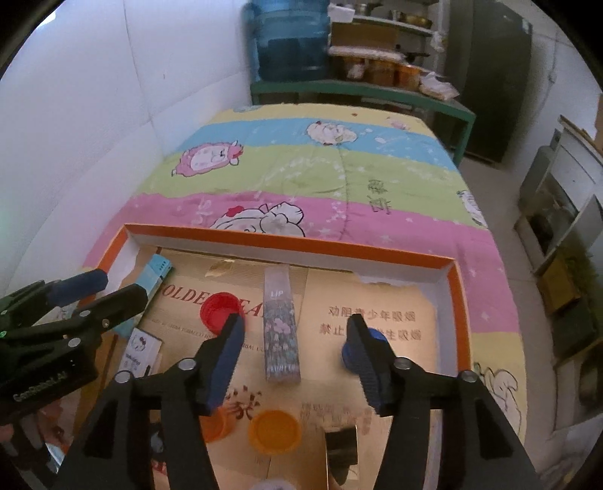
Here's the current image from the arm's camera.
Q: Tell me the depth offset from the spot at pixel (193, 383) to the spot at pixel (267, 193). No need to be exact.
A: approximately 0.18 metres
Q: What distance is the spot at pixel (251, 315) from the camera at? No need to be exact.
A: approximately 0.16 metres
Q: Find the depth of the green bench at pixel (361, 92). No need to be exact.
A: approximately 0.60 metres
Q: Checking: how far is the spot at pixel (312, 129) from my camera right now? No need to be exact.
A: approximately 0.36 metres
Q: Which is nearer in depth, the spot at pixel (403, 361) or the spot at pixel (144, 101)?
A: the spot at pixel (403, 361)
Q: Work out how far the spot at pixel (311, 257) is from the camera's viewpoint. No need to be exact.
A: approximately 0.17 metres
